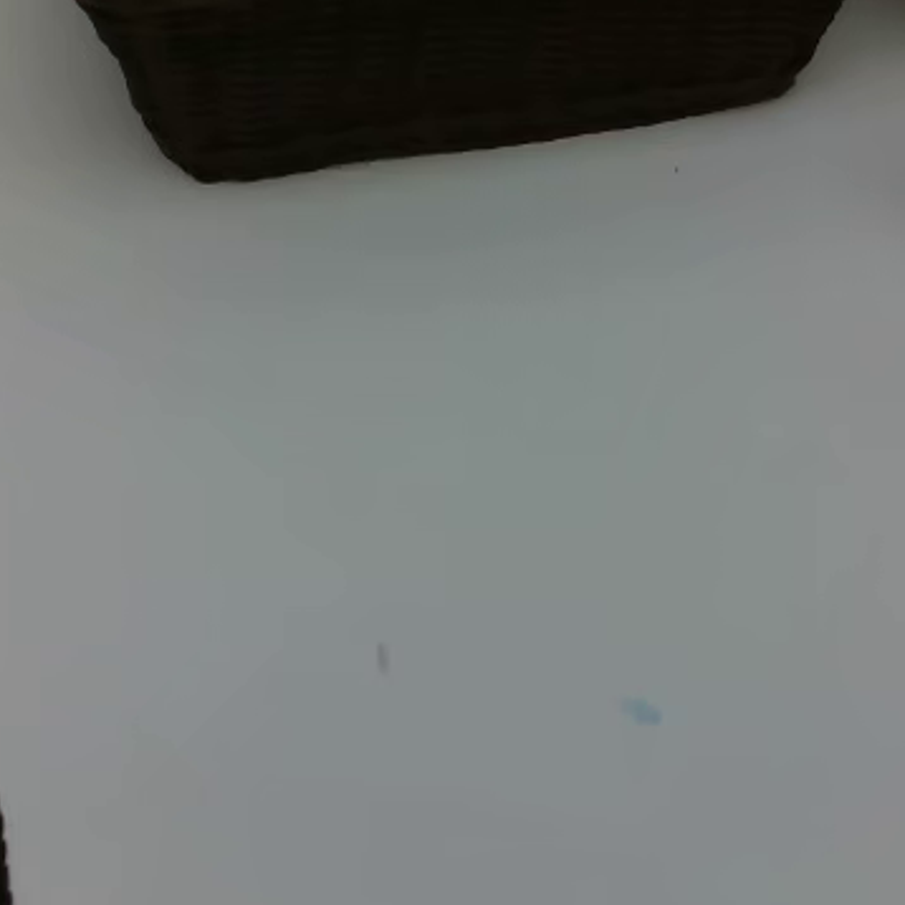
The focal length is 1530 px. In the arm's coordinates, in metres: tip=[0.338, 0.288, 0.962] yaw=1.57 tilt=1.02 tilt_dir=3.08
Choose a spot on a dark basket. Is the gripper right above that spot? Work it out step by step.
Dark basket: pixel (279, 51)
Spot straight below the gripper: below the picture
Gap right in the picture ~ -0.036 m
Gap up in the picture ~ 0.339 m
Picture right, in the arm's axes = (cos(yaw), sin(yaw)) = (cos(1.57), sin(1.57)) = (0.001, 1.000)
Picture up, in the arm's axes = (-sin(yaw), cos(yaw)) = (-1.000, 0.001)
Move = gap right * picture right + gap up * picture up = -0.036 * (0.001, 1.000) + 0.339 * (-1.000, 0.001) = (-0.339, -0.036) m
New position = tip + move = (0.338, 0.288) + (-0.339, -0.036) = (-0.001, 0.252) m
Length of the move = sqrt((-0.339)**2 + (-0.036)**2) = 0.341 m
Lined up (within 0.02 m)? 0.341 >= 0.02, so no
